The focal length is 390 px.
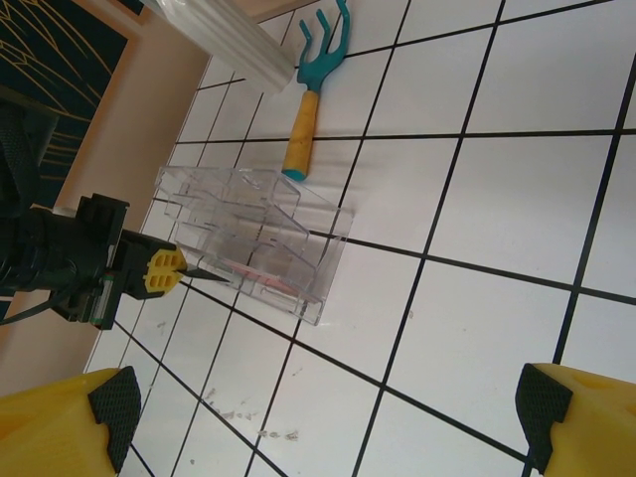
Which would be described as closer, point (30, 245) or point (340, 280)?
point (30, 245)

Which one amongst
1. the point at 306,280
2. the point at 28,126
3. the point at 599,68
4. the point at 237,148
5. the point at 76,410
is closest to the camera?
the point at 76,410

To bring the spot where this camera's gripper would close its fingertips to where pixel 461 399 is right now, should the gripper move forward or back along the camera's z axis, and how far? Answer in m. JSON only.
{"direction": "forward", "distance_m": 0.154}

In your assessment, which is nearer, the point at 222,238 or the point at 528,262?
the point at 528,262

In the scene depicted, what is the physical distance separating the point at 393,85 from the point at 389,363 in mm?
252

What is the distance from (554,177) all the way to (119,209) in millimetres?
308

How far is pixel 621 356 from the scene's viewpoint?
203mm

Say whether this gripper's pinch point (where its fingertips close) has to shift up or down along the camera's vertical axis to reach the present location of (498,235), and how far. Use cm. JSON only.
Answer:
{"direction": "up", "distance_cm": 4.0}

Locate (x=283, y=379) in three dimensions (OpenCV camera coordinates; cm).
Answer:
(-3.0, 12.1, 34.7)

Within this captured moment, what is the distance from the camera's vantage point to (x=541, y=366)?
85 millimetres

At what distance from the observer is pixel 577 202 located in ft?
0.78

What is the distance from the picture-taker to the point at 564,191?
0.804 ft

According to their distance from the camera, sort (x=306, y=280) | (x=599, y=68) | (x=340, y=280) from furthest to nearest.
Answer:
1. (x=306, y=280)
2. (x=340, y=280)
3. (x=599, y=68)

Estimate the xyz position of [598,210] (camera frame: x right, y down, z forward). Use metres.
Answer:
(0.166, -0.019, 0.230)

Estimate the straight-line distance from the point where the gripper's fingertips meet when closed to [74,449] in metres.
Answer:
0.05

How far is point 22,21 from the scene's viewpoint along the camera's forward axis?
0.56 meters

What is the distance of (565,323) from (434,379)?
0.09 metres

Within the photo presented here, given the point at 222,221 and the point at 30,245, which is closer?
the point at 30,245

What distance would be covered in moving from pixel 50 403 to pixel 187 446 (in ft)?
1.27

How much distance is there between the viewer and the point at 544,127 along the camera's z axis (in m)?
0.27

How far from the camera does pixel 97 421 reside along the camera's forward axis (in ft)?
0.26

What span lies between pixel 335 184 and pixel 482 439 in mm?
242

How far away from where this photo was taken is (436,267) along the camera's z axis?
28.6cm

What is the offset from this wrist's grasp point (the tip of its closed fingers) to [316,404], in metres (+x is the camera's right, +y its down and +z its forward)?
(-0.003, 0.097, 0.224)

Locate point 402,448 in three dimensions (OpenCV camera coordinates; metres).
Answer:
(0.057, 0.138, 0.261)

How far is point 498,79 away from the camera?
300mm
